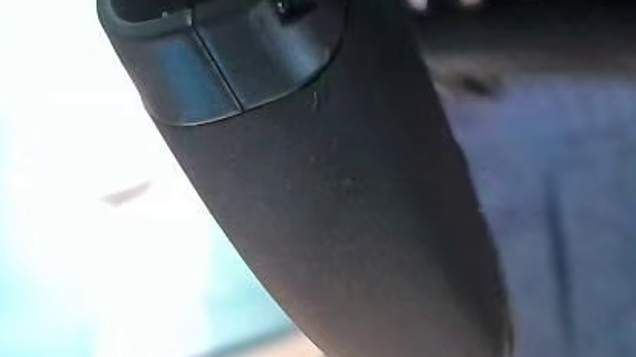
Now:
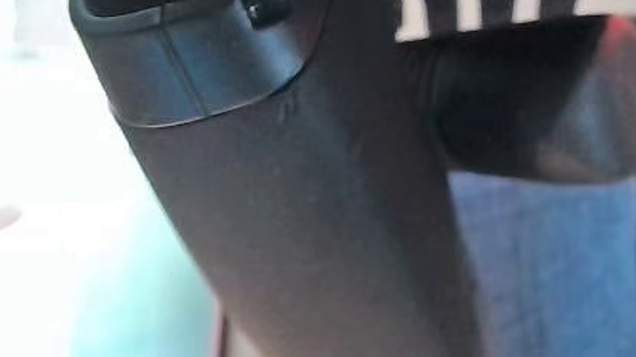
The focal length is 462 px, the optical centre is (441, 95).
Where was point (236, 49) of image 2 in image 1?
moved
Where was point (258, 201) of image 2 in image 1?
moved
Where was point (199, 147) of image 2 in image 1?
moved
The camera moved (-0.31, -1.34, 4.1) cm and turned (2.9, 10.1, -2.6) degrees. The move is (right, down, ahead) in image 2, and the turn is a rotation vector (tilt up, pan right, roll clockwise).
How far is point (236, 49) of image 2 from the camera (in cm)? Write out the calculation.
In image 1: it moved, so can't triangulate
Estimated depth ≈ 6.1 cm
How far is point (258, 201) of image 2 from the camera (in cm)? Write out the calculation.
In image 1: it moved, so can't triangulate
Estimated depth ≈ 7.0 cm
